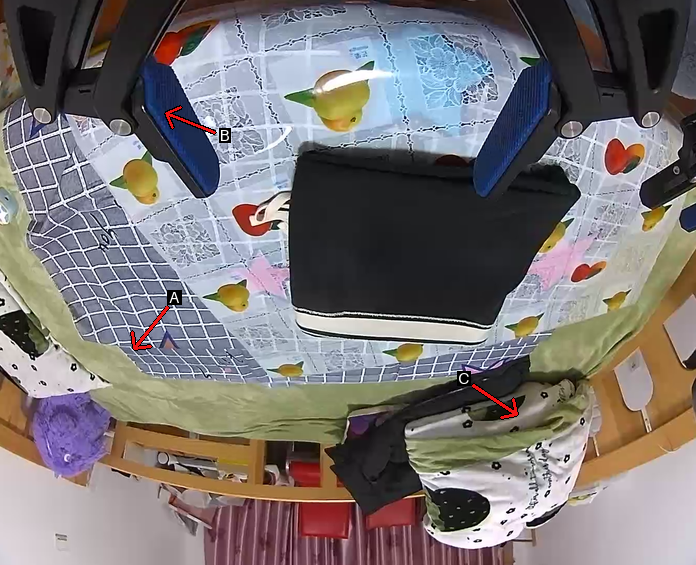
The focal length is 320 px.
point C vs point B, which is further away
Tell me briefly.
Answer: Looks like point C.
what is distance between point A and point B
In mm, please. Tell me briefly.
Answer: About 740 millimeters, straight-line.
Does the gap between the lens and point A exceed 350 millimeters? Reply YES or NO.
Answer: YES
